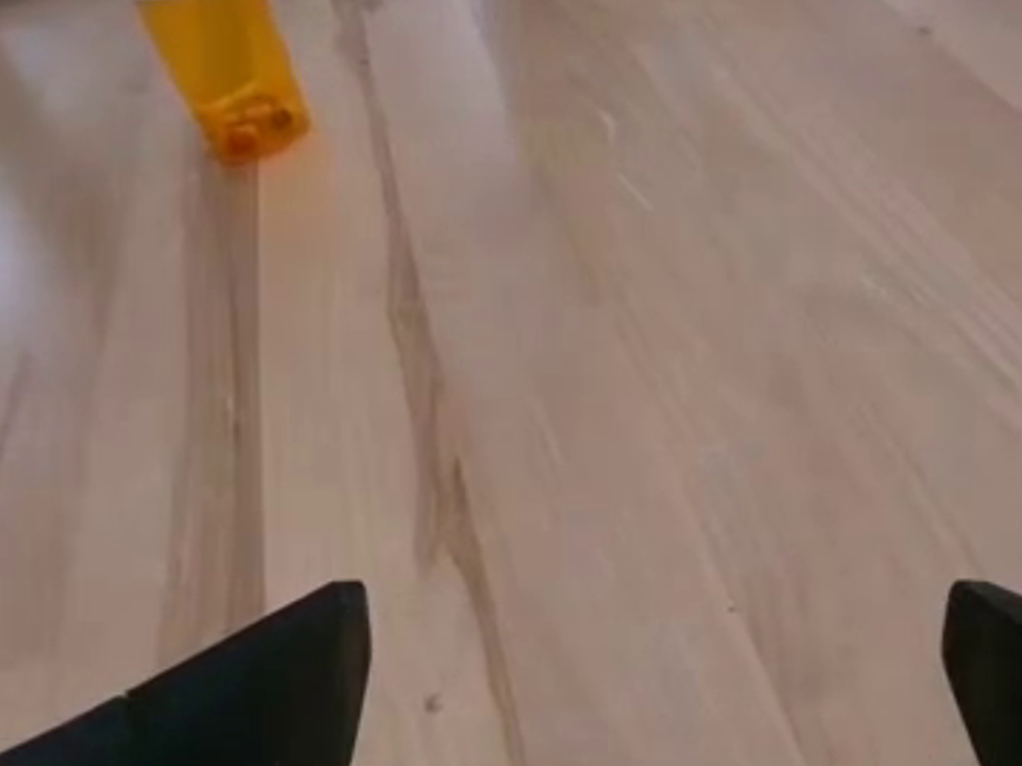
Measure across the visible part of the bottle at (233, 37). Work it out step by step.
Physical size: about 3.8 cm
Endpoints: (162, 61), (273, 24)
Apparent size = sqrt((273 - 162)^2 + (61 - 24)^2) = 117 px
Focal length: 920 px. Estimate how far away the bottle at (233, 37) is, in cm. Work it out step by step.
Depth = focal length * physical size / apparent size = 920 * 3.8 / 117 = 29.9 cm
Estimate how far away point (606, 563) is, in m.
0.190
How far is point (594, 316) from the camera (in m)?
0.242
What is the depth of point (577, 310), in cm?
24.5
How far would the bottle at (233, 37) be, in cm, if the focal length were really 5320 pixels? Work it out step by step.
Depth = focal length * physical size / apparent size = 5320 * 3.8 / 117 = 172.8 cm
